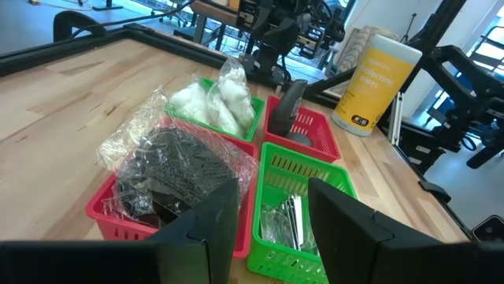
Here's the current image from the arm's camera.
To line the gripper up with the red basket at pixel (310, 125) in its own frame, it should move 9.5 centimetres to the right and 7.4 centimetres down.
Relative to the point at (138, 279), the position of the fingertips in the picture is higher.
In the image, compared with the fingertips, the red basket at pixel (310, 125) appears higher.
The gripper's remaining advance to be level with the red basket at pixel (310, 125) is 36.6 centimetres.
